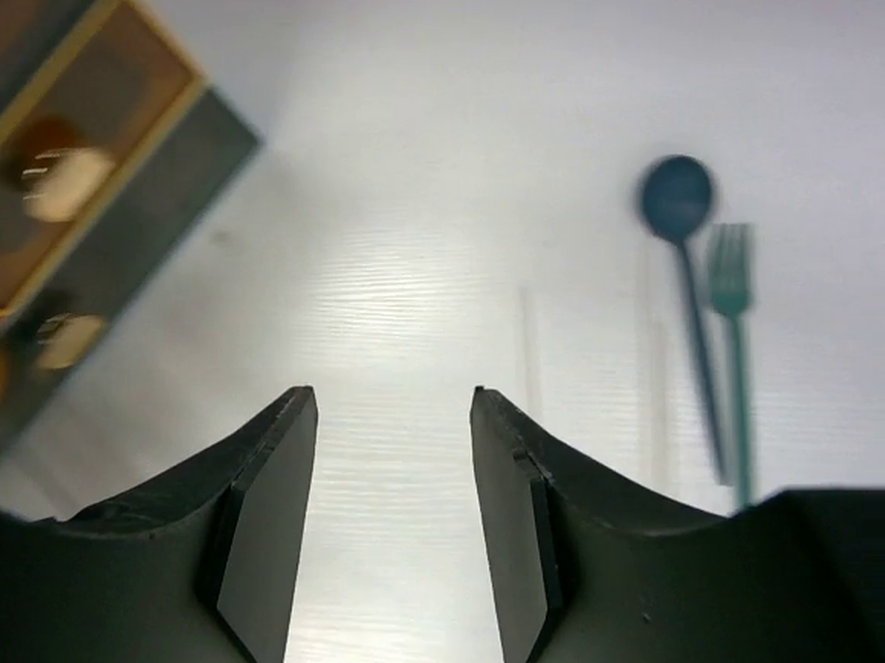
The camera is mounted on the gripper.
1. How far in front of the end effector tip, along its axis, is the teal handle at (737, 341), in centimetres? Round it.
About 12 cm
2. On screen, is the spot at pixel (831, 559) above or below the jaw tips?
Below
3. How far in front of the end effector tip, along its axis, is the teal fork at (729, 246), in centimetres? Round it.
About 16 cm
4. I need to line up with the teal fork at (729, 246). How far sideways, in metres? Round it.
0.18 m to the right
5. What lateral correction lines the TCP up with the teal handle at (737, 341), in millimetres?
183 mm to the right
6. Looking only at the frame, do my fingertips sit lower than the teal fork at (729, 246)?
Yes
